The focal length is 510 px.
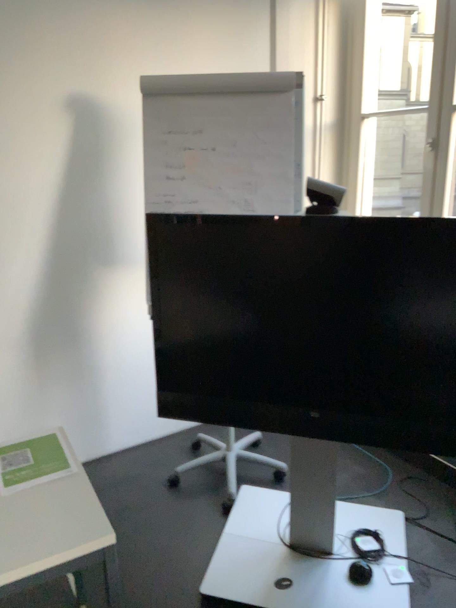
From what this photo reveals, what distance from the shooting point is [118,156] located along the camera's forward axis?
100 inches

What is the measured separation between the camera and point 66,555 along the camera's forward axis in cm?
118

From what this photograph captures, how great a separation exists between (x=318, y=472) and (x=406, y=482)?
0.81 metres

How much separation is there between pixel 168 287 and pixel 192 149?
2.38 ft

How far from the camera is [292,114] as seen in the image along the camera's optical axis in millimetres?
2242

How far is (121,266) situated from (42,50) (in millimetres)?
1056

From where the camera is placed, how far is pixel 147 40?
8.11ft

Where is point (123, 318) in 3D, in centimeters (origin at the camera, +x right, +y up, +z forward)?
(-56, -11, 276)

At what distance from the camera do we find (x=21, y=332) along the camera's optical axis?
2.45 m

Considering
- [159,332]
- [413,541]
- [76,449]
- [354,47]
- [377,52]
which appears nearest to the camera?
[159,332]

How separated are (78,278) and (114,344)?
422 mm

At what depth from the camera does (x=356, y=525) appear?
222 centimetres

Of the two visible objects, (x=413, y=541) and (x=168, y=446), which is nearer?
(x=413, y=541)

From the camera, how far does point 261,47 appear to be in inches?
110

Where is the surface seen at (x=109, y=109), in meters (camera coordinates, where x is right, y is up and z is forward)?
(-0.57, 0.91, 2.46)

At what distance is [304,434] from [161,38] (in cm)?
198

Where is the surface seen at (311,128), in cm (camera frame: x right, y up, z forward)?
(50, 101, 305)

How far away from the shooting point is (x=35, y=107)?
2.28 metres

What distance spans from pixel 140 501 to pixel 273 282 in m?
1.34

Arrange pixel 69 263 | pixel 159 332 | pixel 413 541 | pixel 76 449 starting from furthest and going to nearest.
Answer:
pixel 76 449
pixel 69 263
pixel 413 541
pixel 159 332

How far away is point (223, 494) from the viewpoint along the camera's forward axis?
2.48m

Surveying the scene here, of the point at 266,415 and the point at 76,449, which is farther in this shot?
the point at 76,449

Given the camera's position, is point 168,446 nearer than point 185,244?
No
